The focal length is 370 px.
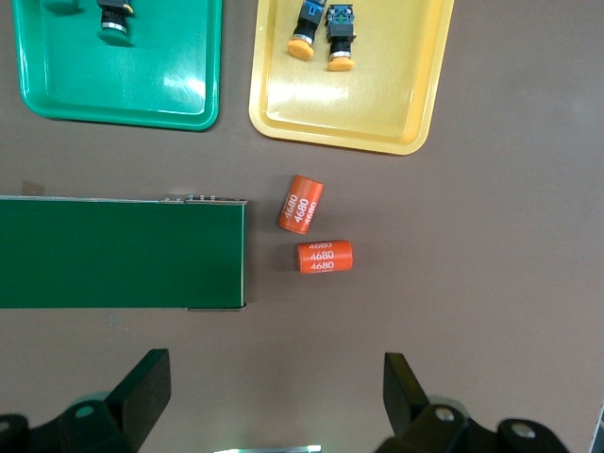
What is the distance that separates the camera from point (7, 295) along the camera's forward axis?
1.573ft

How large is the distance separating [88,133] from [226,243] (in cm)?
25.1

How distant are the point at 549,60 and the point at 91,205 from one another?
0.703 meters

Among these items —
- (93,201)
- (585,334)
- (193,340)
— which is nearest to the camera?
(93,201)

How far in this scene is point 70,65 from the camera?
49.3 cm

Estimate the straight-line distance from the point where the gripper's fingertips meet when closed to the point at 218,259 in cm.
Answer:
36.3

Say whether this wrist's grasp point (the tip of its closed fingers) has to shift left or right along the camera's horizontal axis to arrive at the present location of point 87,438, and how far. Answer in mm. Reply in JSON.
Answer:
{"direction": "left", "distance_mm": 46}

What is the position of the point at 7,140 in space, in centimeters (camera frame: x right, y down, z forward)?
(-41.4, -12.2, 50.3)

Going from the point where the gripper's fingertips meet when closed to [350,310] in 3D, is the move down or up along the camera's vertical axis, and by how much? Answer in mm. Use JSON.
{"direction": "down", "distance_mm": 80}

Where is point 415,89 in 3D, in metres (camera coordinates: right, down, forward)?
(0.168, -0.210, 0.549)

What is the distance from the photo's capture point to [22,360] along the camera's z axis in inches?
22.62

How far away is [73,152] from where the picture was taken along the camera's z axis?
516mm

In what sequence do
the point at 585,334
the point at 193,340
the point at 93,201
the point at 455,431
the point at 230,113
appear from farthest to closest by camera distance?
the point at 585,334 → the point at 193,340 → the point at 230,113 → the point at 93,201 → the point at 455,431

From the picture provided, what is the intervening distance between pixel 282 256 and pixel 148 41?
36.2 centimetres

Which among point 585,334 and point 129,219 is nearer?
point 129,219

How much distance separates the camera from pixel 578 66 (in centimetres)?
57.0

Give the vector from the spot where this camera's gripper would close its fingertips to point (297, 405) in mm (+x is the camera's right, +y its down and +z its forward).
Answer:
(-1, 258, 488)

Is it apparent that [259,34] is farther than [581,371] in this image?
No

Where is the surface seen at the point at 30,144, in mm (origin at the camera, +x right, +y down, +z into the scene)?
(-384, -117, 508)

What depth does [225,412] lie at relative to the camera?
638 millimetres

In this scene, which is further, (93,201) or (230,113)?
(230,113)

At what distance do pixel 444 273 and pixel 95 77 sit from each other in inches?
24.13

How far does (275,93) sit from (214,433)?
58.6cm

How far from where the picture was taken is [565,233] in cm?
63.5

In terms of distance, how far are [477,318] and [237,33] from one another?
0.612 meters

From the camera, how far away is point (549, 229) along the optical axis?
630mm

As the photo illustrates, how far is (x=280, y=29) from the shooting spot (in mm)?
513
